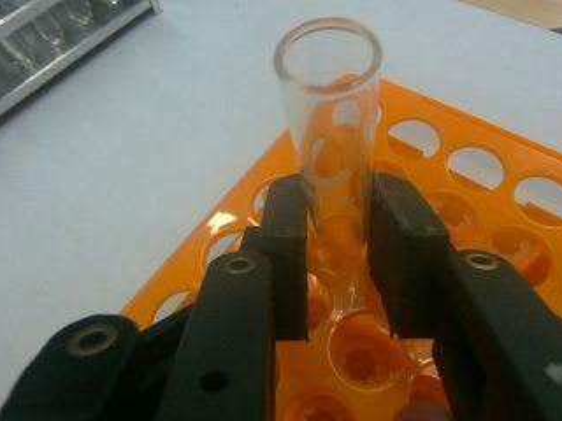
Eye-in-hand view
- Which one is closer up, the spot at pixel (106, 111) or the spot at pixel (115, 246)? Use a full sentence.
- Looking at the spot at pixel (106, 111) and the spot at pixel (115, 246), the camera sits closer to the spot at pixel (115, 246).
- How far is the spot at pixel (136, 111) from where the picture was taken? Use a full sentence.
- The z-distance from the camera to the spot at pixel (136, 111) is 217 mm.
- Can you tell if the spot at pixel (97, 160) is more than 310 mm away from the camera? Answer yes or no.
- No.
- Of the spot at pixel (403, 376) and the spot at pixel (243, 220), which sits deeper in the scene? Use a full sentence.
- In this photo, of the spot at pixel (403, 376) and the spot at pixel (243, 220), the more distant one is the spot at pixel (243, 220).
- Give me the range from the camera to the spot at pixel (550, 79). Use a full sentence.
- The distance between the lens and the spot at pixel (550, 79) is 192 mm.
